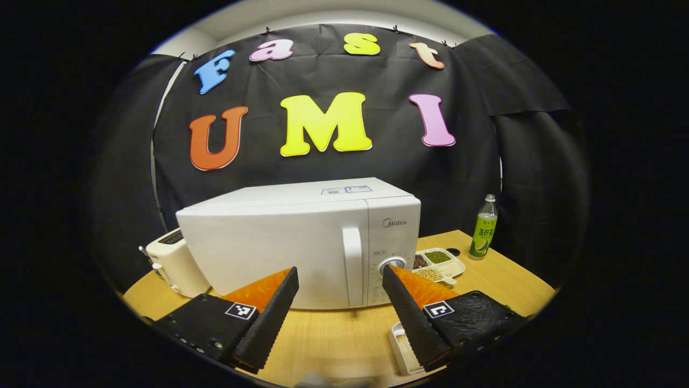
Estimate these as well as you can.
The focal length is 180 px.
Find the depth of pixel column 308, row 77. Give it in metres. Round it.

0.55 m.

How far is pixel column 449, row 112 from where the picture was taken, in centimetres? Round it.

Estimated at 58 cm.

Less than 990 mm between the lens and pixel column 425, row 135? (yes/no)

Yes.

